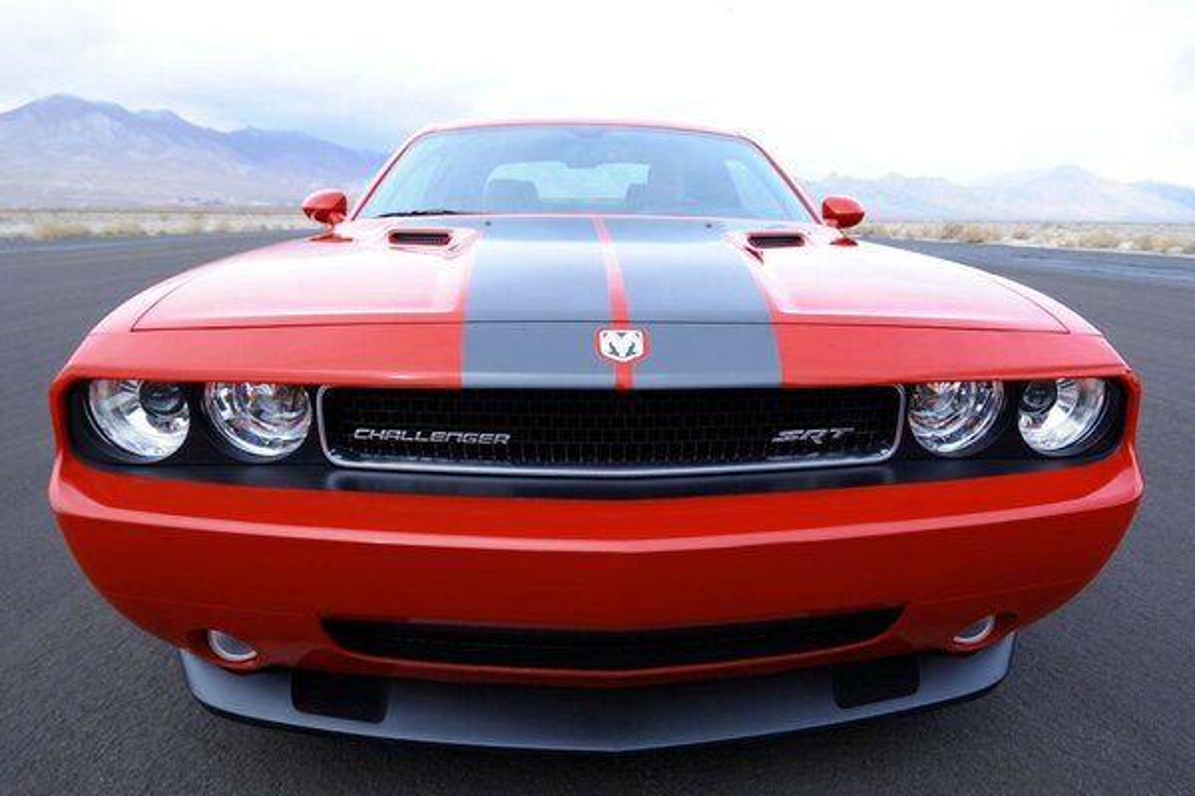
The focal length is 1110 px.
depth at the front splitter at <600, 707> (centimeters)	193.9
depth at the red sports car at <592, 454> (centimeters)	185.2
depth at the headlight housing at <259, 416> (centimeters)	189.1
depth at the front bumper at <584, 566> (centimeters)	173.5
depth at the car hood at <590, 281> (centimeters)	197.9
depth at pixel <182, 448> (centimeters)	185.3
